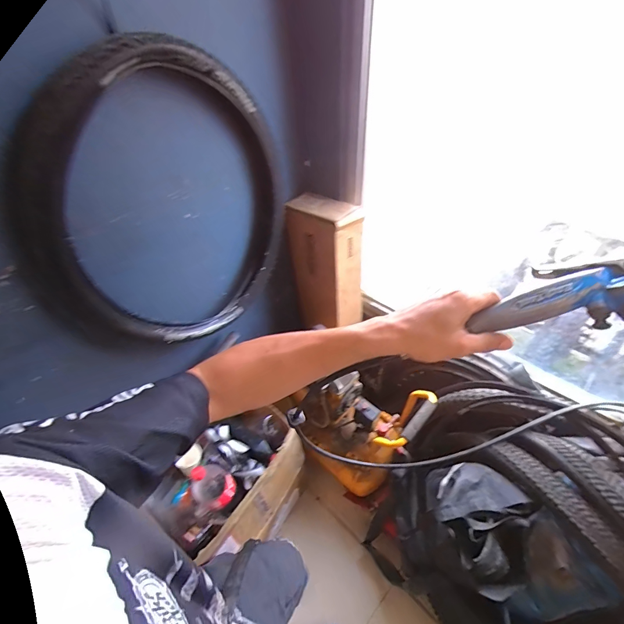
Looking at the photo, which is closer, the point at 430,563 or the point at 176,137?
the point at 176,137

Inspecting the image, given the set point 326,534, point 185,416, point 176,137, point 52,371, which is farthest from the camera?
point 326,534

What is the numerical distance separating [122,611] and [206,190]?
80.9cm

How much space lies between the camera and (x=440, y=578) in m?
0.918

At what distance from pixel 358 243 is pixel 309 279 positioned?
0.223m

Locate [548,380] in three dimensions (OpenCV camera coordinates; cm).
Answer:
(70.0, 20.4, 101.1)

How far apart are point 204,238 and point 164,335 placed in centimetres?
28.4

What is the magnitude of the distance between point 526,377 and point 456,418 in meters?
0.233

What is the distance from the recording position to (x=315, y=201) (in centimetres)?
108.5

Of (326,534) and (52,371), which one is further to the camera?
(326,534)

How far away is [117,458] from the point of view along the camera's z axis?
0.278 meters

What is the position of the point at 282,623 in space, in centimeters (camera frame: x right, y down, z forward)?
(-5.5, 56.7, 62.1)

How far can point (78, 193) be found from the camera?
2.052 feet

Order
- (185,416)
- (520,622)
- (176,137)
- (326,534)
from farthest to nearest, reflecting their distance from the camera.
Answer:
1. (326,534)
2. (520,622)
3. (176,137)
4. (185,416)

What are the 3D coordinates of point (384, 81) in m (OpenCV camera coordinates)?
(0.182, -0.581, 0.857)

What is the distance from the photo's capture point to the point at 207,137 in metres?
0.723

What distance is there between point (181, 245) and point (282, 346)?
0.641 metres

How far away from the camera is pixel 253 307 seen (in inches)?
42.84

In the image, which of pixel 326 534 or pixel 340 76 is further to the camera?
pixel 326 534

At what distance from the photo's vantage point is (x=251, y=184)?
0.933 m

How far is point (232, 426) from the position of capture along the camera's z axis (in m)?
1.074

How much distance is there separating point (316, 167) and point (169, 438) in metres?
0.983

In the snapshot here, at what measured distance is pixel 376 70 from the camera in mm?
827
